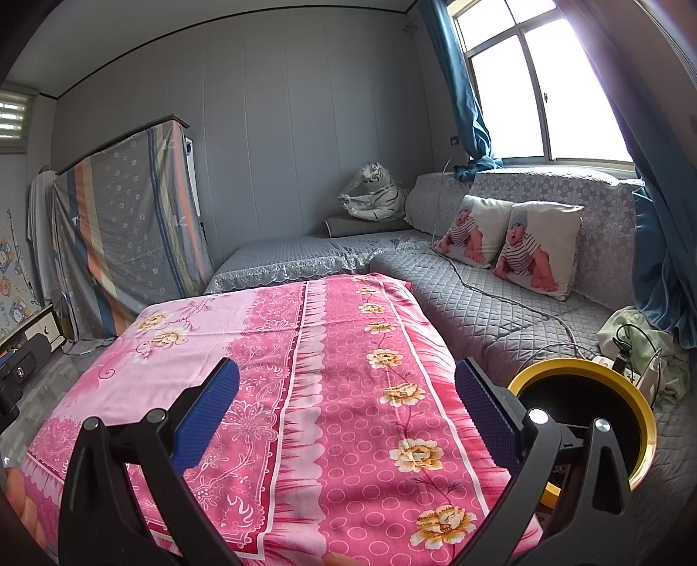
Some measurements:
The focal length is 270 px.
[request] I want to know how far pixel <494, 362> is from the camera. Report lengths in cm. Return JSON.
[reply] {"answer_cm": 57.4}
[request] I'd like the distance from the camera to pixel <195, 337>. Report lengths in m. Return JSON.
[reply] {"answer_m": 0.487}
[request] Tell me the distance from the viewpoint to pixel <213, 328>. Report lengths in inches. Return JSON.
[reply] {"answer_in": 20.4}
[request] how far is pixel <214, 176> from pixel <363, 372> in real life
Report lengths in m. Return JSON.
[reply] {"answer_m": 2.365}
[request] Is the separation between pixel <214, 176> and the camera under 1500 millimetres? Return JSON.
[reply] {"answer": false}
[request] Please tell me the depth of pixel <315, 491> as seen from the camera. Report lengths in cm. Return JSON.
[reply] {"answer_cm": 18.1}
